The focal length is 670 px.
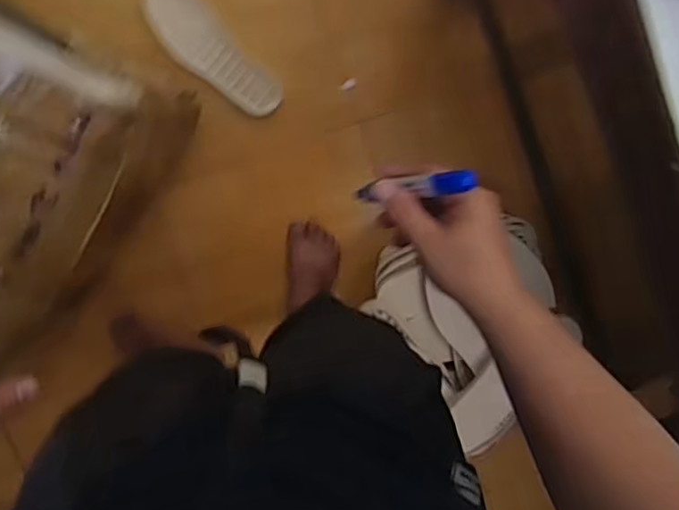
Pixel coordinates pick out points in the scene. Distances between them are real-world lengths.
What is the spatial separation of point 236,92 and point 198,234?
262mm

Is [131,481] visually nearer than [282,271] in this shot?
Yes

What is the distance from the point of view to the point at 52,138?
0.806m

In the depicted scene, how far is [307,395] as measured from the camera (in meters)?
0.562

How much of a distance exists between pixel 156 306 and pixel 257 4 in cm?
56.9

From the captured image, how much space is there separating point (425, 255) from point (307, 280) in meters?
0.751

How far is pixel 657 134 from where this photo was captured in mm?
542

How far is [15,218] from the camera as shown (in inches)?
32.64

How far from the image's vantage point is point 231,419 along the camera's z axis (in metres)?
0.554

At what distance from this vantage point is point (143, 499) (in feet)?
1.714

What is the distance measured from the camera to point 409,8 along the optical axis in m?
1.147

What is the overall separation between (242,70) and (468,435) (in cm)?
72.1

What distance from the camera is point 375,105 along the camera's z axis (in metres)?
1.198

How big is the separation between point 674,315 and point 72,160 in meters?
0.711

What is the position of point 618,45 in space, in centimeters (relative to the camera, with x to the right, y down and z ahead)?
(24.5, -18.2, 54.9)

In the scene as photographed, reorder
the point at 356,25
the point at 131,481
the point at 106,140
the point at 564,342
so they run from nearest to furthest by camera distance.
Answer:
the point at 564,342 → the point at 131,481 → the point at 106,140 → the point at 356,25

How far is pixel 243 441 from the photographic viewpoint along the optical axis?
0.552 m

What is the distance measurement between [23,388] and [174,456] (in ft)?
0.390

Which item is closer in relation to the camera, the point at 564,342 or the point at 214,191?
the point at 564,342

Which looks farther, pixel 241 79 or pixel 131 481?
pixel 241 79

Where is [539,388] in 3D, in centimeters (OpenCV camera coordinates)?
(13.7, 9.0, 44.8)

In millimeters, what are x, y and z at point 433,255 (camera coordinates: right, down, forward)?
(70, 0, 483)

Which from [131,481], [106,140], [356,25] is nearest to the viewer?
[131,481]
